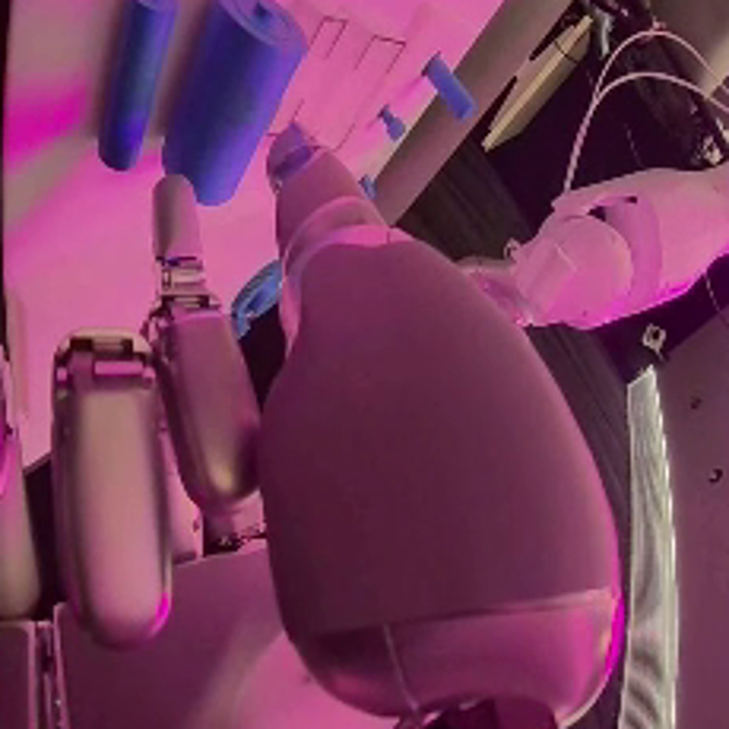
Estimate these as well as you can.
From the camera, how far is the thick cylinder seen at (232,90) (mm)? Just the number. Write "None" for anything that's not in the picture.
112
